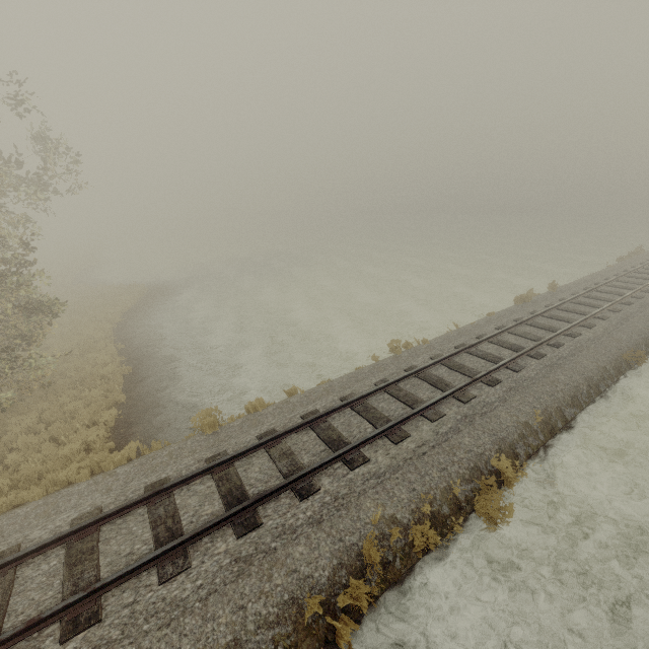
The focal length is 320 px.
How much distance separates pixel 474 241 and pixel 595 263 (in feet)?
48.3

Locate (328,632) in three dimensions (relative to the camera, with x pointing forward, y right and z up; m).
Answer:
(5.41, 0.06, -5.13)

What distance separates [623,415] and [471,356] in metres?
4.89

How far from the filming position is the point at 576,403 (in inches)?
401

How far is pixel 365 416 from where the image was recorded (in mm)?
9406

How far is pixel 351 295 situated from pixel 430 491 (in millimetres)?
17842

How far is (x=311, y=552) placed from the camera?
617 centimetres

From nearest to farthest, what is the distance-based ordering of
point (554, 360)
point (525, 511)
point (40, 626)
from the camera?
point (40, 626) < point (525, 511) < point (554, 360)

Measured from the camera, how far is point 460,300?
2188cm

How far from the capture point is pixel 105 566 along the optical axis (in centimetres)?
604

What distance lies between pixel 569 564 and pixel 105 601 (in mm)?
8693

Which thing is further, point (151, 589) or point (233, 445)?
point (233, 445)

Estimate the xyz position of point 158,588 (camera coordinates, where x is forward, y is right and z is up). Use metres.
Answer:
(5.63, -2.88, -4.59)

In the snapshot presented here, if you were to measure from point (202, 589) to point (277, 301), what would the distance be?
18845 millimetres

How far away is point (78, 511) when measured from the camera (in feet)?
23.6

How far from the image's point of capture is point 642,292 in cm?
1733

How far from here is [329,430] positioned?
29.4 ft

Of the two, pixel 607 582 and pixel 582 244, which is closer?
pixel 607 582

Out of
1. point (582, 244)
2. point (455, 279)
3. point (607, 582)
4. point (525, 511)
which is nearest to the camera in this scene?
point (607, 582)

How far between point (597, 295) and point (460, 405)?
13.6m

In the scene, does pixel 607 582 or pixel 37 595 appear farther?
pixel 607 582

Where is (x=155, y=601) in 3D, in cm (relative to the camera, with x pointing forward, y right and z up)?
(546, -284, -466)
